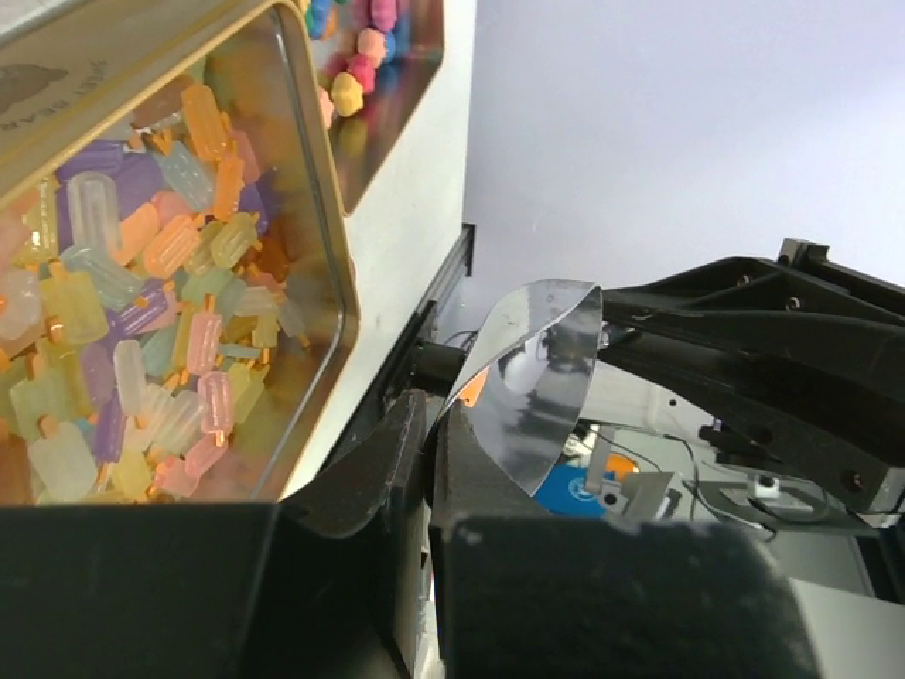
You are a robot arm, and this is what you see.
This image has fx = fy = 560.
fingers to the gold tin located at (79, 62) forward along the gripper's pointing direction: 0.068 m
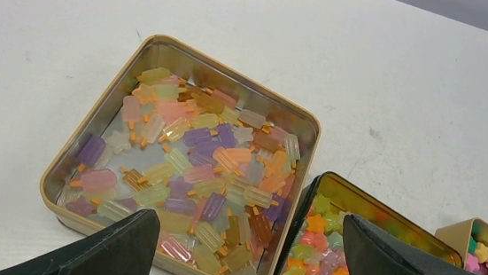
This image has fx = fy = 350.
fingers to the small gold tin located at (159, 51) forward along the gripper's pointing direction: 0.228 m
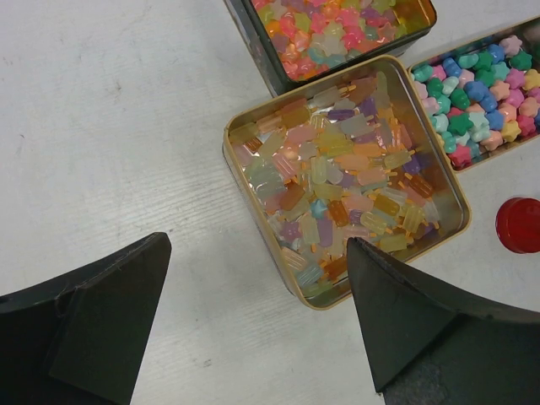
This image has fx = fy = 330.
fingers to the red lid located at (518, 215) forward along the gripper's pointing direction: 0.148 m
